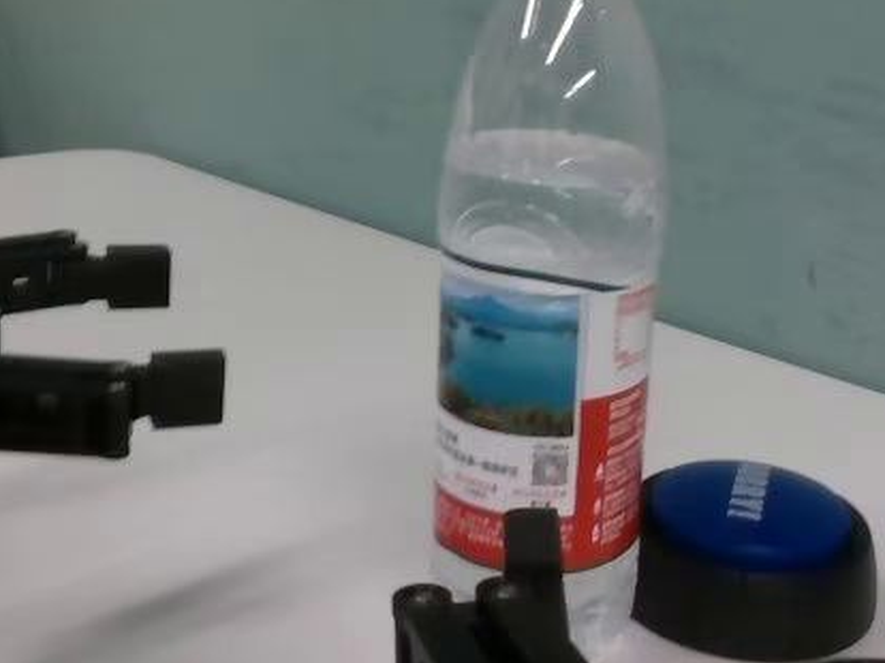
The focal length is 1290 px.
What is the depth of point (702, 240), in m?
0.672
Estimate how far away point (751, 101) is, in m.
0.633
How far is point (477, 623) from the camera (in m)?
0.147
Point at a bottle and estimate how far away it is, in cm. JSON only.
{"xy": [552, 178], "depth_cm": 33.3}
